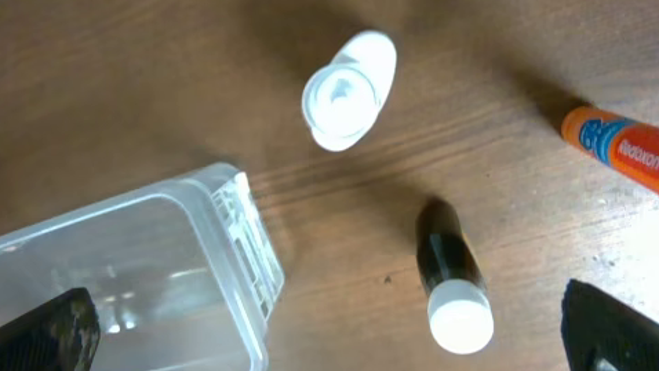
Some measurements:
Q1. What lateral offset do the fingertips have to make up to be aligned with the orange tube at (641, 149)? Use centimeters. Reply in plain English.
A1. Close to 14.4 cm to the right.

